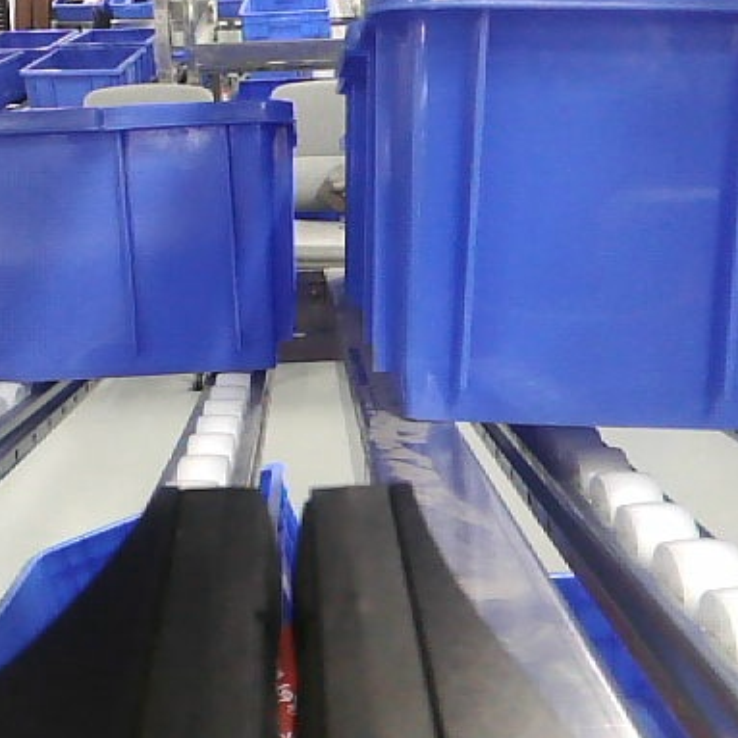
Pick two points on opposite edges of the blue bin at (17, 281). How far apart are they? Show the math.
True span: about 17.2 cm
Opposite edges: (9, 113), (23, 378)
Span in pixels = sqrt((23 - 9)^2 + (378 - 113)^2) = 265 px
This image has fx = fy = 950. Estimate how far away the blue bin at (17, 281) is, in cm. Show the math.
Depth = focal length * true span / span in pixels = 950 * 17.2 / 265 = 61.7 cm
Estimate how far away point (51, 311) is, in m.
0.608
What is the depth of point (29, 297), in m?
0.608
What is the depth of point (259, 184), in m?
0.598
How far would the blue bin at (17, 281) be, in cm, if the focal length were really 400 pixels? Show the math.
Depth = focal length * true span / span in pixels = 400 * 17.2 / 265 = 26.0 cm
